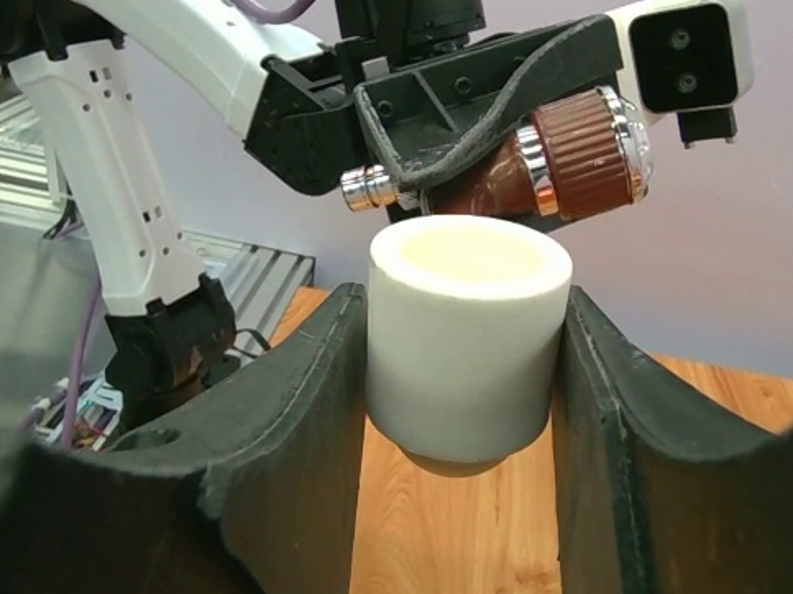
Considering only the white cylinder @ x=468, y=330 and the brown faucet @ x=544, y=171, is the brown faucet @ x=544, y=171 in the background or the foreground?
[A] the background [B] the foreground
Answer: [A] the background
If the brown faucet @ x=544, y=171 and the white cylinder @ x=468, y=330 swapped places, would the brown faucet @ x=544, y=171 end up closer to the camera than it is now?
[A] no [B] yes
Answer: [B] yes
